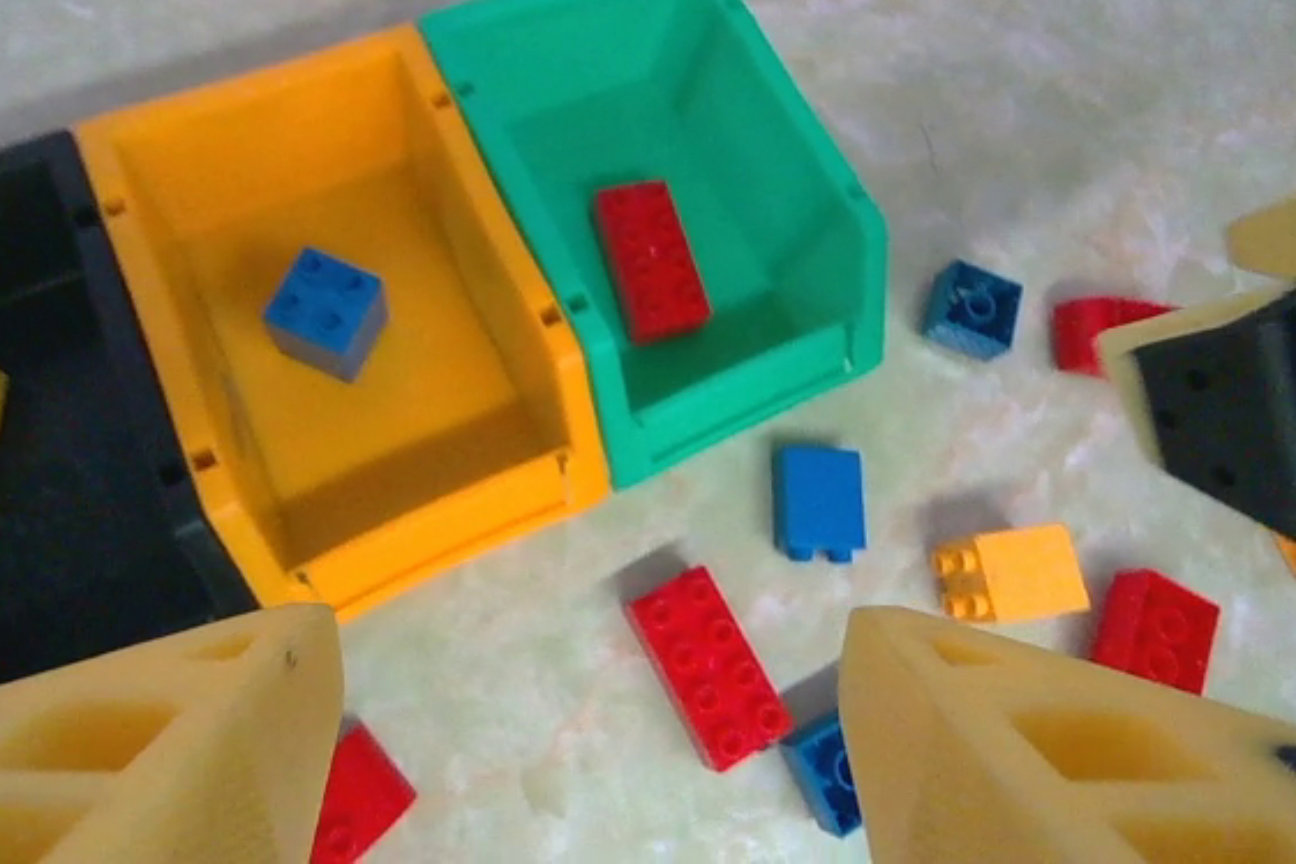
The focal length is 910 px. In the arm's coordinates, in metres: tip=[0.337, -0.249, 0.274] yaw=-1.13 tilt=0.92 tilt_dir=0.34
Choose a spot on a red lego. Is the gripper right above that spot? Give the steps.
Red lego: at (721, 691)
Going straight down, the gripper lands at: (494, 665)
Gap right in the picture ≈ 0.078 m
Gap up in the picture ≈ -0.007 m
Picture right, in the arm's axes = (cos(yaw), sin(yaw)) = (cos(-1.13), sin(-1.13)) = (0.427, -0.904)
Picture up, in the arm's axes = (-sin(yaw), cos(yaw)) = (0.904, 0.427)
Move = gap right × picture right + gap up × picture up = 0.078 × (0.427, -0.904) + (-0.007) × (0.904, 0.427) = (0.027, -0.074) m
Target = tip + move = (0.337, -0.249) + (0.027, -0.074) = (0.364, -0.323) m
Length of the move = √(0.027² + (-0.074)²) = 0.079 m
Lined up (within 0.02 m)? 0.079 ≥ 0.02, so no
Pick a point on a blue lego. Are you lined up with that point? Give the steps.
Blue lego: at (326, 315)
Going straight down, the gripper lands at: (494, 665)
Gap right in the picture ≈ -0.068 m
Gap up in the picture ≈ 0.113 m
Picture right, in the arm's axes = (cos(yaw), sin(yaw)) = (cos(-1.13), sin(-1.13)) = (0.427, -0.904)
Picture up, in the arm's axes = (-sin(yaw), cos(yaw)) = (0.904, 0.427)
Move = gap right × picture right + gap up × picture up = -0.068 × (0.427, -0.904) + 0.113 × (0.904, 0.427) = (0.073, 0.110) m
Target = tip + move = (0.337, -0.249) + (0.073, 0.110) = (0.410, -0.139) m
Length of the move = √(0.073² + 0.110²) = 0.132 m
Lined up (within 0.02 m)? 0.132 ≥ 0.02, so no
